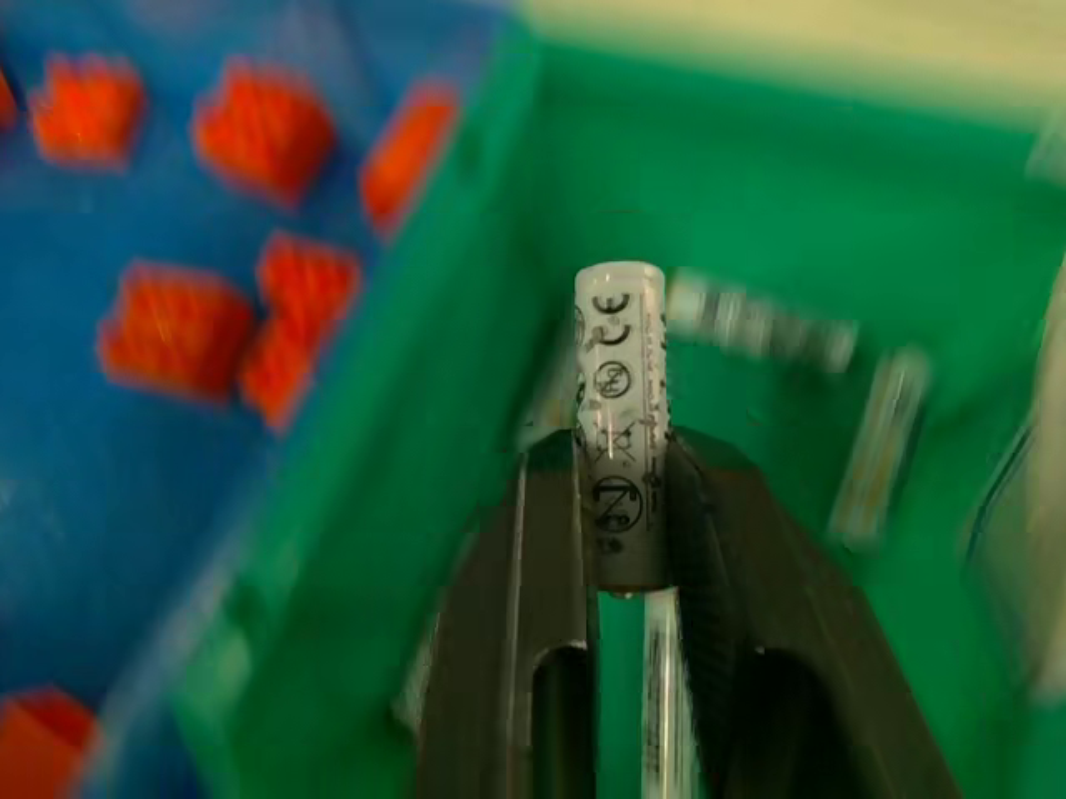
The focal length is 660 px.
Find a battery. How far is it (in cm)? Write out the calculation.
Pixel: (620, 320)
Opposite edges: (622, 262), (622, 591)
Apparent size = 591 − 262 = 329 px
Physical size ≈ 4.9 cm
Depth = focal length × physical size / apparent size = 660 × 4.9 / 329 = 9.8 cm
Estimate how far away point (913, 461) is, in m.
0.168
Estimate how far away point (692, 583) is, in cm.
7.3
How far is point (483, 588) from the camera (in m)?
0.064
